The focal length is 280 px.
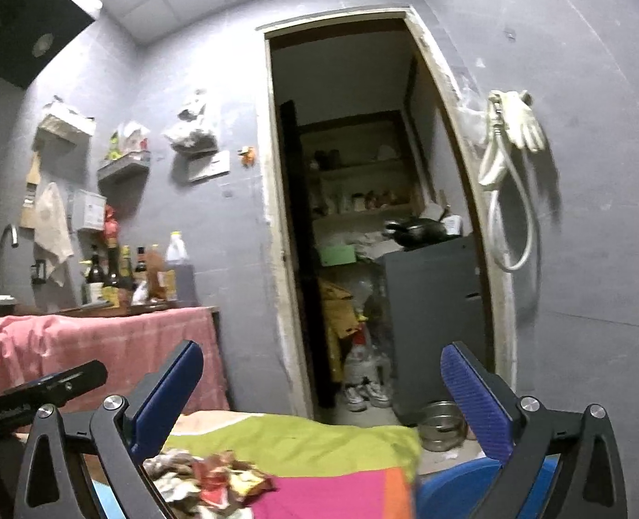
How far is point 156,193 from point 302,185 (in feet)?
3.677

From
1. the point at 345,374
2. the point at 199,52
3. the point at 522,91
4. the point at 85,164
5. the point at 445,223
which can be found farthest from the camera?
the point at 345,374

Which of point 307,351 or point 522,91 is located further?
point 307,351

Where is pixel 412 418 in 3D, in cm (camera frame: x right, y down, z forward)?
(43.2, 73.5, 111.5)

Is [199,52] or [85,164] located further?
[199,52]

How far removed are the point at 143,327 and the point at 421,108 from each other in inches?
76.10

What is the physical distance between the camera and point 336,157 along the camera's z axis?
2208 mm

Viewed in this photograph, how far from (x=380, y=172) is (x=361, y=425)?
1.799 m

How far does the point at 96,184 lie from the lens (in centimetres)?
90.7

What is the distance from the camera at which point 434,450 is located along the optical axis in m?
0.884

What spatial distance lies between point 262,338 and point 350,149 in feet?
5.986

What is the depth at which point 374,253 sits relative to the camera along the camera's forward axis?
78.02 inches

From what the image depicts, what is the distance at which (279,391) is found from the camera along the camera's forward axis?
0.855 meters

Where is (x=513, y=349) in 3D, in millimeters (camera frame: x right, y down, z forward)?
(644, 297, 747)

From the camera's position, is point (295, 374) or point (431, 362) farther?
point (431, 362)

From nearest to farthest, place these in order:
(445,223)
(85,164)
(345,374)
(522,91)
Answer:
(522,91)
(85,164)
(445,223)
(345,374)

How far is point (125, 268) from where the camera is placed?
33.43 inches

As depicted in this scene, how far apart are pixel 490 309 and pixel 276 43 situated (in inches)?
58.21

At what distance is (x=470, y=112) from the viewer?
737 millimetres

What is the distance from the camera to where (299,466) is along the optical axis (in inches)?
12.87

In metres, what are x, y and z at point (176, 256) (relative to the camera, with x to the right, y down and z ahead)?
(-0.436, -0.008, 0.792)

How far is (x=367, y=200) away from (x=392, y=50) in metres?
1.151

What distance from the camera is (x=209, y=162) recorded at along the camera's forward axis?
0.934m
